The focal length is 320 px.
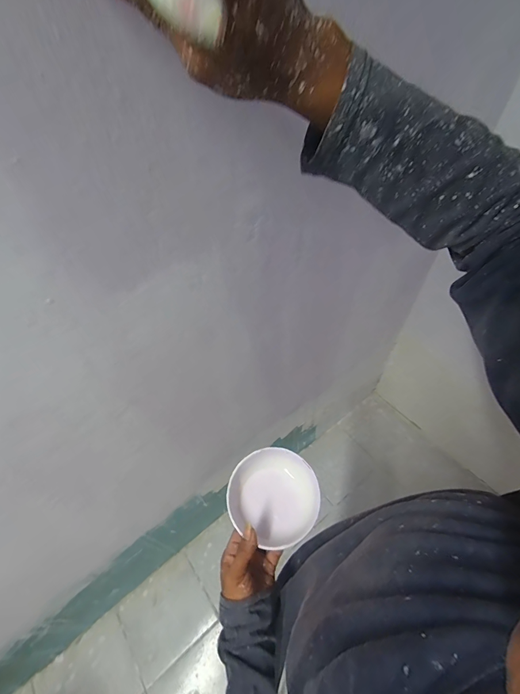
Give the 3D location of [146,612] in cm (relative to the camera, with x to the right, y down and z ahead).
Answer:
(-42.9, 100.7, 121.4)

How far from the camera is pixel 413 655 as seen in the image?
170 millimetres

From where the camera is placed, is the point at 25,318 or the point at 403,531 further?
the point at 25,318

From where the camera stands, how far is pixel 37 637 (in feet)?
3.19

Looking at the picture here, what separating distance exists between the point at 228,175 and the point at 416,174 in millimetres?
240

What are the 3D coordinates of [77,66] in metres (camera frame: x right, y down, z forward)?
(-0.151, -0.233, 0.266)

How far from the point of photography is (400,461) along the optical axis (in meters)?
1.56

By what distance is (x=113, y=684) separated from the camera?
108.9 centimetres

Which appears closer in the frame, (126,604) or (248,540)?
(248,540)

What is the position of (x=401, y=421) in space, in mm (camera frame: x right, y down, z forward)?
(720, 380, 1633)

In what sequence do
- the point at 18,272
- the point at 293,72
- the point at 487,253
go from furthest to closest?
the point at 18,272 > the point at 487,253 > the point at 293,72

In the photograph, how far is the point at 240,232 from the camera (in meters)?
0.49

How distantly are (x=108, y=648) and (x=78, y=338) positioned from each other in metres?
1.35

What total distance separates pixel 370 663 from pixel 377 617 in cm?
2.9

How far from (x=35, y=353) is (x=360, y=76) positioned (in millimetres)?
438

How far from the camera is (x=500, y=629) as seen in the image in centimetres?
15.5

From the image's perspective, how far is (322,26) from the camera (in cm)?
21.2

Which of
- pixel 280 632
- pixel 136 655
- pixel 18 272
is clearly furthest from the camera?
pixel 136 655

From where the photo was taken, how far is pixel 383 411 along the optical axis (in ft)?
5.46

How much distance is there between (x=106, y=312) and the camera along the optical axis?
0.42 m

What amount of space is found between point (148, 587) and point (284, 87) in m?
1.59

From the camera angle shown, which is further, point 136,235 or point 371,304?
point 371,304

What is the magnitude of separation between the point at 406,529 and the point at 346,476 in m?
1.42
